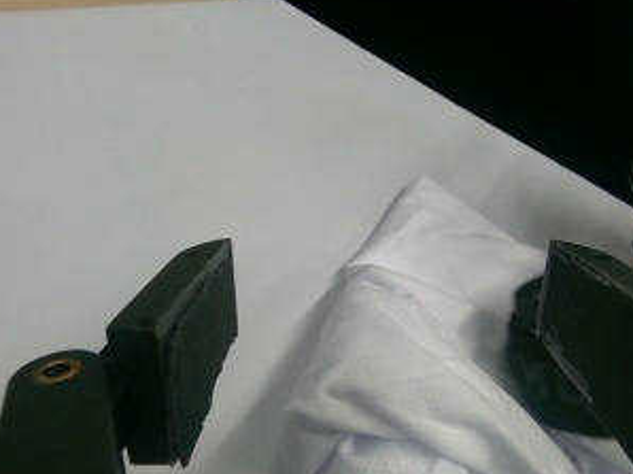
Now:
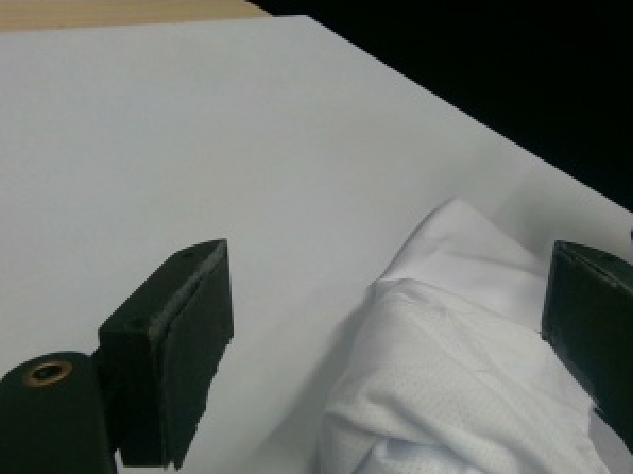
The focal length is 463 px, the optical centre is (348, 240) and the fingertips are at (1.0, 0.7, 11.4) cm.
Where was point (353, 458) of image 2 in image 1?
[317, 456]
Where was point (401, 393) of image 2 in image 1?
[364, 385]
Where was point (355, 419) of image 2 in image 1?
[316, 416]
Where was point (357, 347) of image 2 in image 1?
[323, 337]
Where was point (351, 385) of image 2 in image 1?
[311, 380]
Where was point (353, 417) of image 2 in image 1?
[313, 414]
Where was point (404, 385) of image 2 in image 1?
[368, 377]
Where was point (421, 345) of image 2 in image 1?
[387, 334]
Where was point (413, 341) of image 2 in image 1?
[378, 330]
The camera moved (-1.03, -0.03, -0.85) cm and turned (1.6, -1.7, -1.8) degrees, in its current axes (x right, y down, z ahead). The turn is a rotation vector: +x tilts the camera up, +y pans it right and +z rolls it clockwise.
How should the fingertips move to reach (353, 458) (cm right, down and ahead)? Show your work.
In image 1: (317, 456)
Lens distortion: small
Corrected for the turn = (317, 456) rotated by (-1.6, 1.7, 1.8) degrees = (323, 471)
Parallax in x = 323 - 353 = -30 px
Pixels from centre = 323 - 348 = -25 px
Depth = (focal length * move right - pixels from centre * move ahead) / parallax = (463 * (-1.03) - (-25) * (-0.85)) / (-30) = (-476.89 - 21.25) / (-30) = -498.14 / (-30) = 16.6 cm
Right of the camera = (x - centre x) * depth / focal length = (353 - 348) * 16.6 / 463 = 0.2 cm
Down from the camera = (y - centre y) * depth / focal length = (458 - 240) * 16.6 / 463 = 7.8 cm
From the fingertips = (right, down, depth) - fingertips = (0.2, 7.8, 16.6) - (1.0, 0.7, 11.4) = (-0.8, 7.1, 5.2) cm
Between the fingers? no
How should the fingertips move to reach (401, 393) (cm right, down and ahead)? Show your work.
In image 1: (364, 385)
Lens distortion: small
Corrected for the turn = (364, 385) rotated by (-1.6, 1.7, 1.8) degrees = (373, 400)
Parallax in x = 373 - 401 = -28 px
Pixels from centre = 373 - 348 = 25 px
Depth = (focal length * move right - pixels from centre * move ahead) / parallax = (463 * (-1.03) - 25 * (-0.85)) / (-28) = (-476.89 - (-21.25)) / (-28) = -455.64 / (-28) = 16.3 cm
Right of the camera = (x - centre x) * depth / focal length = (401 - 348) * 16.3 / 463 = 1.9 cm
Down from the camera = (y - centre y) * depth / focal length = (393 - 240) * 16.3 / 463 = 5.4 cm
From the fingertips = (right, down, depth) - fingertips = (1.9, 5.4, 16.3) - (1.0, 0.7, 11.4) = (0.9, 4.7, 4.9) cm
Between the fingers? no
